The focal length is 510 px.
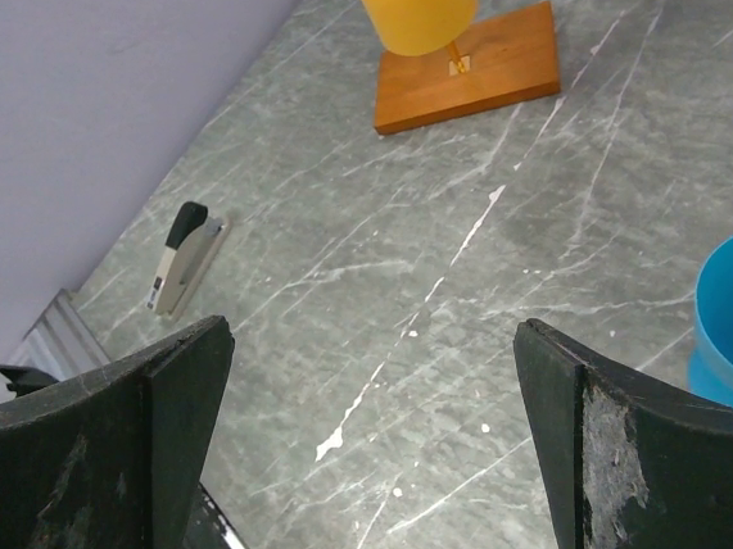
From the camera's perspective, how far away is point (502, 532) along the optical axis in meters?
0.386

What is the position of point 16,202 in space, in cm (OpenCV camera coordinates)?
(-47.0, -9.8, 69.3)

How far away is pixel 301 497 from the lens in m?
0.478

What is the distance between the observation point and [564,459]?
10.9cm

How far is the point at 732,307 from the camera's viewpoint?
0.284 meters

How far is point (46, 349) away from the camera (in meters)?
0.754

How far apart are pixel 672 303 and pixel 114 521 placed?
1.372 feet

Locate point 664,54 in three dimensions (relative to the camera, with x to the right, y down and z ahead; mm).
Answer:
(294, -218, 475)

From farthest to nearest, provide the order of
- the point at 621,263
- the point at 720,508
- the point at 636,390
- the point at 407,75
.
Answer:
the point at 407,75 > the point at 621,263 > the point at 636,390 > the point at 720,508

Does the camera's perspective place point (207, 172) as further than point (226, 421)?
Yes

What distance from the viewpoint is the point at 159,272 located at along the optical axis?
2.085ft

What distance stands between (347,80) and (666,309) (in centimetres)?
49.1

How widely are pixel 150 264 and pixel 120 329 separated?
96 mm

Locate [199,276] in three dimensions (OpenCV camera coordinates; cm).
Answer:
(-21.4, 0.2, 65.9)

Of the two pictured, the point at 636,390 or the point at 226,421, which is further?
the point at 226,421

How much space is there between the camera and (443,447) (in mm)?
433

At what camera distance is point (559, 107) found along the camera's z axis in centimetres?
50.9

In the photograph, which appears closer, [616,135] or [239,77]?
[616,135]

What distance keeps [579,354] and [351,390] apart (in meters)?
0.404

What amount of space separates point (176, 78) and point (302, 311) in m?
0.438

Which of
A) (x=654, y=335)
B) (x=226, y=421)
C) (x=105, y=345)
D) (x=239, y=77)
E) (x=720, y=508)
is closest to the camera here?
(x=720, y=508)

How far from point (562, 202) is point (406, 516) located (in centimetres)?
31.5

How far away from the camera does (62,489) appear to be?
7.2 cm
